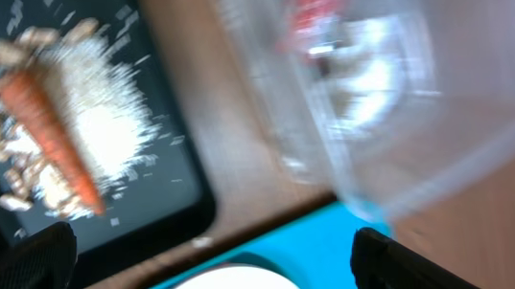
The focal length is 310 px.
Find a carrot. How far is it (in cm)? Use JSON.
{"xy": [25, 99], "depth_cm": 21.3}
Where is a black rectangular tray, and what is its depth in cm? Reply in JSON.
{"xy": [163, 210], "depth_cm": 28.8}
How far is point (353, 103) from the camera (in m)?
0.31
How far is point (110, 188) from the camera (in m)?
0.27
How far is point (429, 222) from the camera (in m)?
0.37
